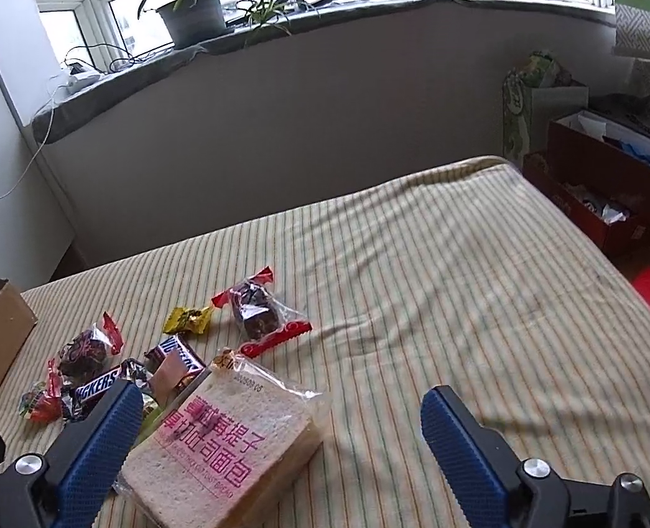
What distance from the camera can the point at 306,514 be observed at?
0.575 feet

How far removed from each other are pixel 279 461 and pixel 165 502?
0.218 feet

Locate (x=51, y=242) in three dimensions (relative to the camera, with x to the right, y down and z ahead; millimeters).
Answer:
(-626, -59, 724)

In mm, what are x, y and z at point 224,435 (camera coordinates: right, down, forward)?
(-51, 91, 183)

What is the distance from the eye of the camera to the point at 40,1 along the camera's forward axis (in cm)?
70.0

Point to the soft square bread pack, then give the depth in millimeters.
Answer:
(224, 452), 175 millimeters

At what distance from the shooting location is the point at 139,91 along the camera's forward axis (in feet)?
2.17

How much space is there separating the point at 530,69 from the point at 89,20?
1.47 metres

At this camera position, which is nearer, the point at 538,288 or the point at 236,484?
the point at 236,484

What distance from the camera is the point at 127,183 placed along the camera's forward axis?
0.77 meters

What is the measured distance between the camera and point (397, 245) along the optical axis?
34.2 cm

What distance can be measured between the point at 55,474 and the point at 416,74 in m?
0.85

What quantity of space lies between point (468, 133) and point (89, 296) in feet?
2.75

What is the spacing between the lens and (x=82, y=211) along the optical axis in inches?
31.29

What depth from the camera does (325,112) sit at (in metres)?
0.76

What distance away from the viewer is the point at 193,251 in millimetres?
396

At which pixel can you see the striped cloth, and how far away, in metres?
[463, 324], 0.259 metres

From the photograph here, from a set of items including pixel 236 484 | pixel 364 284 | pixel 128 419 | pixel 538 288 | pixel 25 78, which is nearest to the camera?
pixel 128 419
